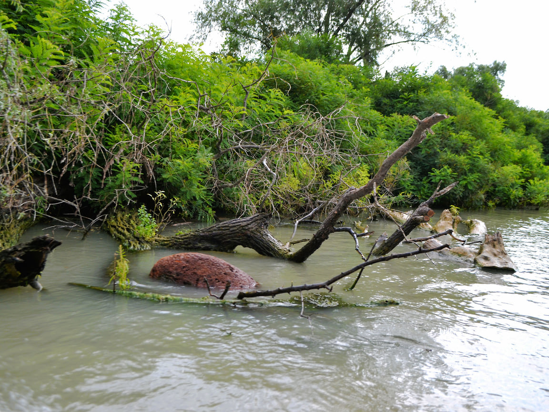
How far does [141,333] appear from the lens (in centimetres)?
319

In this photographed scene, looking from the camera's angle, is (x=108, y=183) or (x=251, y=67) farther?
(x=251, y=67)

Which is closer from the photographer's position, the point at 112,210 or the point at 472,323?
the point at 472,323

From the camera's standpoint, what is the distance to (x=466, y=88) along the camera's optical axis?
21.8m

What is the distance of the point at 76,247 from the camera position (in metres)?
6.09

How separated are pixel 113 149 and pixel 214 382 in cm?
518

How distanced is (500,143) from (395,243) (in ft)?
41.1

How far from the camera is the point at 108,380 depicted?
2520 millimetres

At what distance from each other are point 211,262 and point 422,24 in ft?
72.2

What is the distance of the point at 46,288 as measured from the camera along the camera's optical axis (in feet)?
13.5

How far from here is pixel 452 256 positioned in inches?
268

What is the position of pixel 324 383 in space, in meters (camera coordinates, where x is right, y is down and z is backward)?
(0.33, 1.15, -2.63)

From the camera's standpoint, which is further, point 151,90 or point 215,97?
point 215,97

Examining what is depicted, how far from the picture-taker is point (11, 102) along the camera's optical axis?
14.9 feet

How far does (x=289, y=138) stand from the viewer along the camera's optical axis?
21.9ft

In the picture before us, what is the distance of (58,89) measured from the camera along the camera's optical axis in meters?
5.51

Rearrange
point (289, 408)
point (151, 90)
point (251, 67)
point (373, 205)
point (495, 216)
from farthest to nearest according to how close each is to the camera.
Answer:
point (495, 216) > point (251, 67) > point (151, 90) > point (373, 205) > point (289, 408)

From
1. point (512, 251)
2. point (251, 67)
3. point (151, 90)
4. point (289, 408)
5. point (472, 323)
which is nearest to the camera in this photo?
point (289, 408)

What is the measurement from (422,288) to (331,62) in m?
15.5

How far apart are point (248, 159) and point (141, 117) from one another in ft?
8.21

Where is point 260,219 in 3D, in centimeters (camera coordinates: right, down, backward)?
(-21, 20, -630)

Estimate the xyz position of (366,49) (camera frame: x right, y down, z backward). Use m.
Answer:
(5.00, -8.48, -21.88)

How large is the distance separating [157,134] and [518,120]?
23.8m
